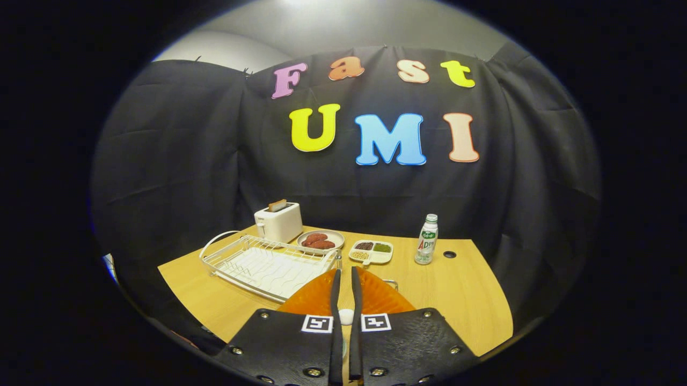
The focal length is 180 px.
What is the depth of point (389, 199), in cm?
85.0
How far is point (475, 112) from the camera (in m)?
0.62
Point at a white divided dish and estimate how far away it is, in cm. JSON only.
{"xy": [371, 251], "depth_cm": 62.4}
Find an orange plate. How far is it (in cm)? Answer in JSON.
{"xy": [314, 297], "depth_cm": 9.0}
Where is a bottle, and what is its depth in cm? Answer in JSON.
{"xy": [426, 239], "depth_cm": 50.5}
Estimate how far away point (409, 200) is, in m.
0.83
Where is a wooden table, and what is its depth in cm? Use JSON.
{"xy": [461, 295], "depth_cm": 33.6}
